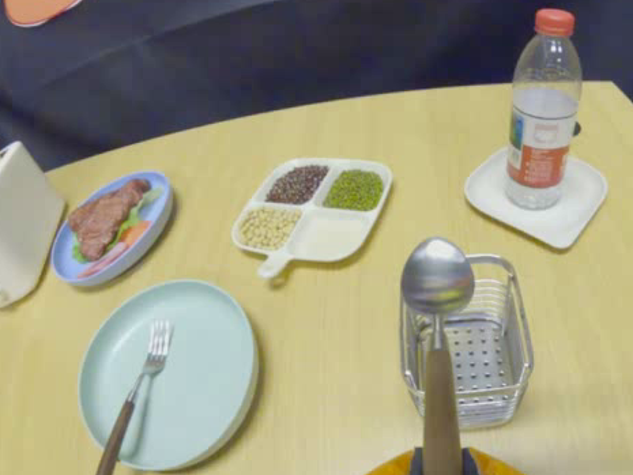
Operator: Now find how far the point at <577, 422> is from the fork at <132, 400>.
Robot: It comes to 37.5 centimeters.
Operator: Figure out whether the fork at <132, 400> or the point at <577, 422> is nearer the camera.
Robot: The point at <577, 422>, by the look of it.
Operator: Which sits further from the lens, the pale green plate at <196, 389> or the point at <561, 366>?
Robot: Farther: the pale green plate at <196, 389>
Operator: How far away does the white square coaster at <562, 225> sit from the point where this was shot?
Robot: That's 37.8 centimeters.
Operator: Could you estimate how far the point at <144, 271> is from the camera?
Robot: It's 51.6 centimeters away.
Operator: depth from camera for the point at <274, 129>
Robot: Depth: 69.2 centimeters.
